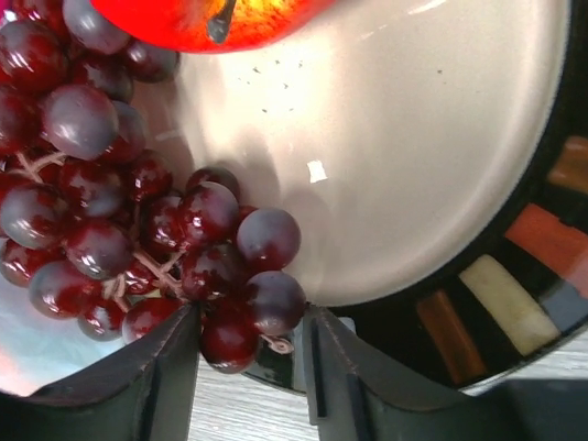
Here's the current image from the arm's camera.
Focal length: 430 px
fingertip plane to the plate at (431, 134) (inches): 0.9
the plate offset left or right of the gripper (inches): right: 2.0
